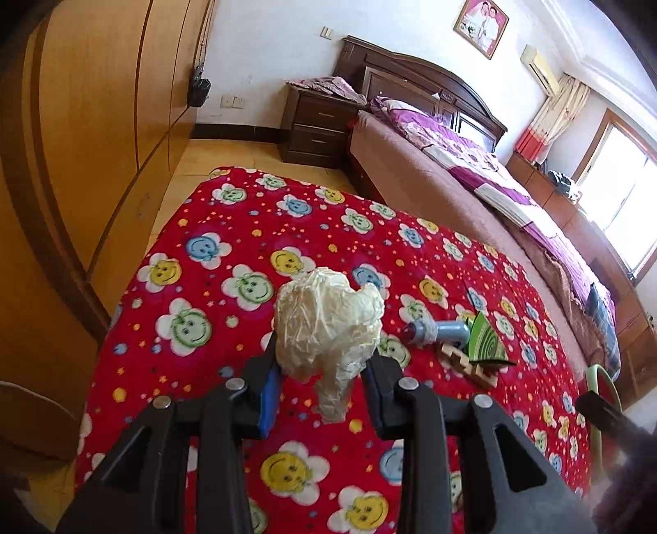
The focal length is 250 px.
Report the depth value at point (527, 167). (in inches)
approximately 88.6 in
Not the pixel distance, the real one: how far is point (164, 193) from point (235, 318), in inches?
approximately 45.1 in
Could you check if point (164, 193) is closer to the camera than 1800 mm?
yep
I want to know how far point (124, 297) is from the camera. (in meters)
approximately 0.143 m
